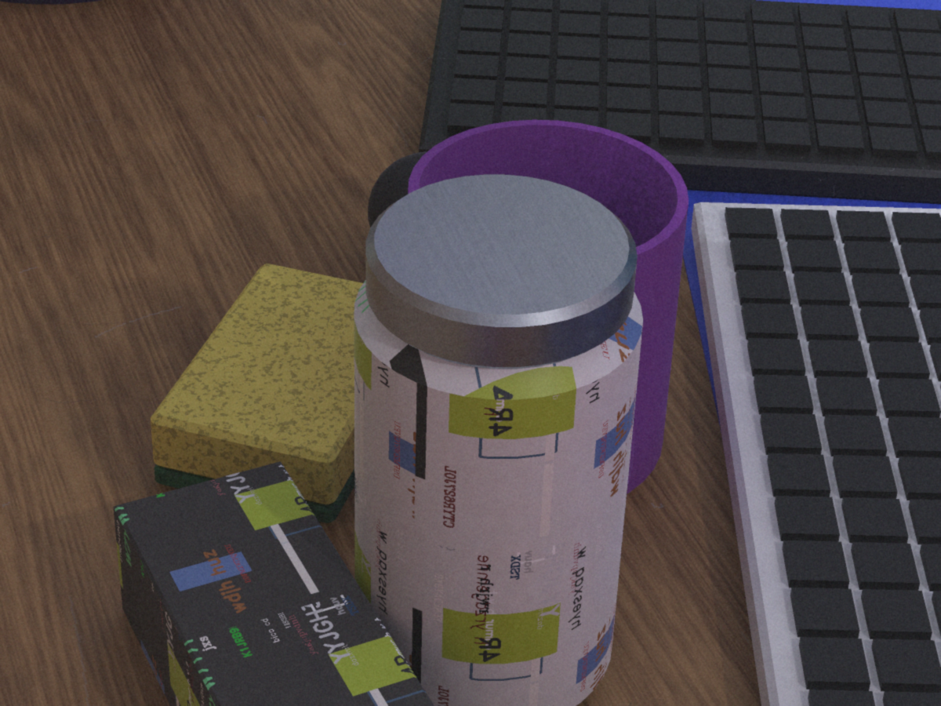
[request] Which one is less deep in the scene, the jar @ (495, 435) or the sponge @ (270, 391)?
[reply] jar
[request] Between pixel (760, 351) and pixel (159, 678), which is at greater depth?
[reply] pixel (760, 351)
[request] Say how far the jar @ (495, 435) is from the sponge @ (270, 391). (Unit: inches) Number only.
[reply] 6
